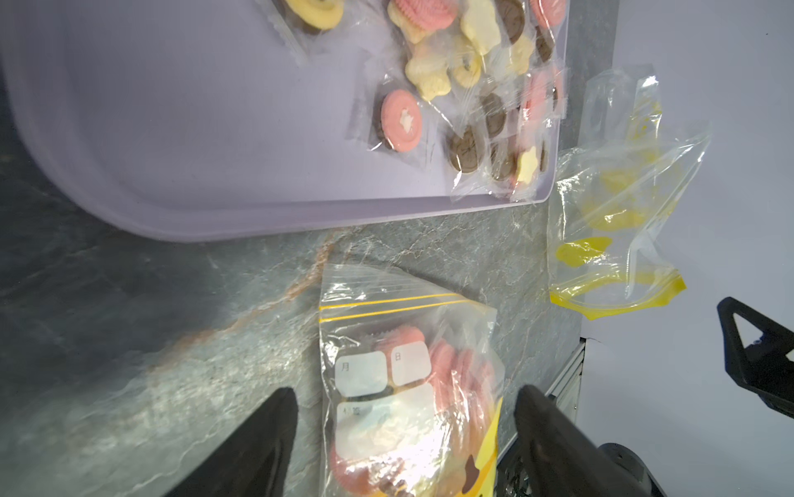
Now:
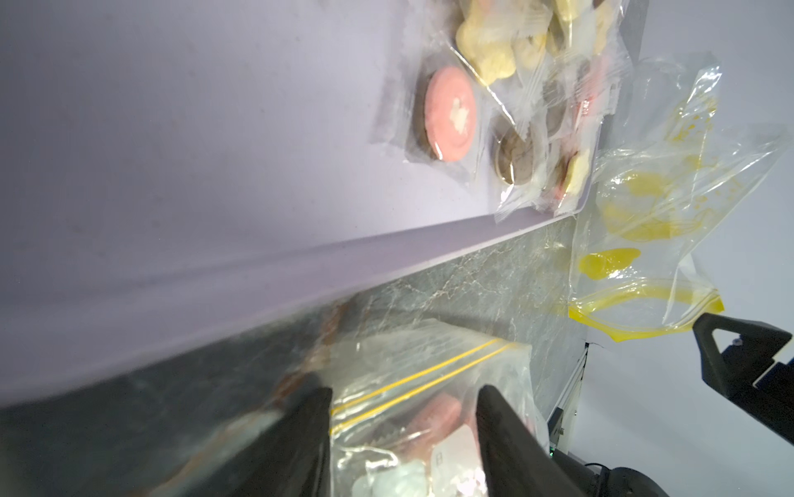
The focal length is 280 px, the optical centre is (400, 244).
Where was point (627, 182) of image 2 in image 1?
[593, 178]
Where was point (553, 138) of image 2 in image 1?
[498, 137]
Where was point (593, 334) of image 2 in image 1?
[585, 326]
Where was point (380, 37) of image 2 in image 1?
[348, 75]
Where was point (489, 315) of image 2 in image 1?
[456, 280]
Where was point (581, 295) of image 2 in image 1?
[560, 281]
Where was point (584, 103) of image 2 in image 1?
[524, 110]
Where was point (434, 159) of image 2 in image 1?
[390, 149]
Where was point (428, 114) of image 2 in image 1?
[383, 120]
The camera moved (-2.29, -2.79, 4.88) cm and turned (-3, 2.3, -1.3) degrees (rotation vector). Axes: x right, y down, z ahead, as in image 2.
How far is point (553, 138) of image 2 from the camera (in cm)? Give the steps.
Same point in image 1: (498, 137)
Lens distortion: small
With the camera's turn undone = (498, 137) rotated by (3, -2.3, 1.3) degrees = (490, 124)
Parallax in x = 490 - 553 = -63 px
Pixels from centre = 490 - 400 = 90 px
Depth = (focal length * move right - pixels from centre * move ahead) / parallax = (280 * (-2.29) - 90 * 4.88) / (-63) = (-641.2 - 439.2) / (-63) = -1080.4 / (-63) = 17.1 cm
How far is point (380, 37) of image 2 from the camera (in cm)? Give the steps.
Same point in image 1: (348, 75)
Lens distortion: small, but non-square pixels can throw off triangulation
Estimated depth: about 8.1 cm
